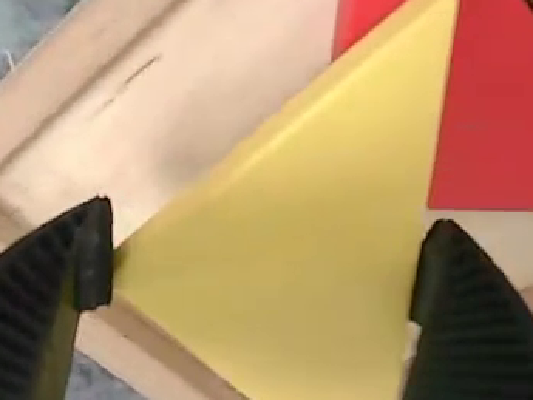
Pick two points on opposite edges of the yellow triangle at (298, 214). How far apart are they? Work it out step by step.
Physical size ≈ 4.0 cm
Edge pixels: (180, 196), (422, 234)
Size in pixels = √((422 - 180)² + (234 - 196)²) = 245 px
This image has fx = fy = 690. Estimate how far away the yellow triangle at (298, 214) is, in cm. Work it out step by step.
Distance from the camera = focal length × physical size / size in pixels = 690 × 4.0 / 245 = 11.3 cm
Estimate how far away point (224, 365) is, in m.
0.13
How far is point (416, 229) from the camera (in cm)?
11.4
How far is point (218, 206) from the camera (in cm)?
11.3
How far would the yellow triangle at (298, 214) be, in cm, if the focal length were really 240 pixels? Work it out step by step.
Distance from the camera = focal length × physical size / size in pixels = 240 × 4.0 / 245 = 3.9 cm
